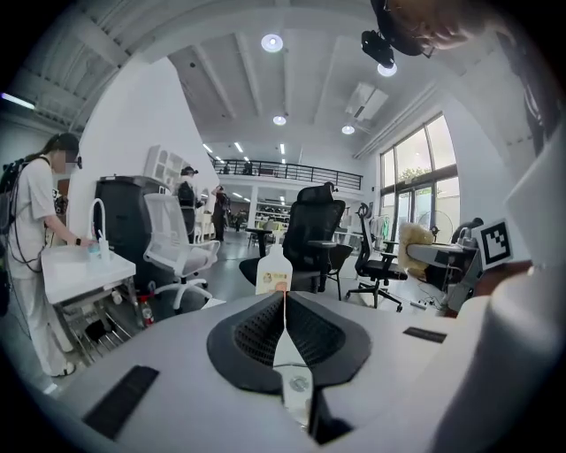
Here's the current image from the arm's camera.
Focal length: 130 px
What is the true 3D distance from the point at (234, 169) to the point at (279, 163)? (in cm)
205.6 centimetres
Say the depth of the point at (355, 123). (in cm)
402.4 centimetres
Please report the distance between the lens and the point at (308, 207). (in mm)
1138 millimetres
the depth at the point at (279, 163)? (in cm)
569.3 centimetres
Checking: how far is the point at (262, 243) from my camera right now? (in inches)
42.0 inches
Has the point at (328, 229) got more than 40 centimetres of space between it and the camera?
Yes
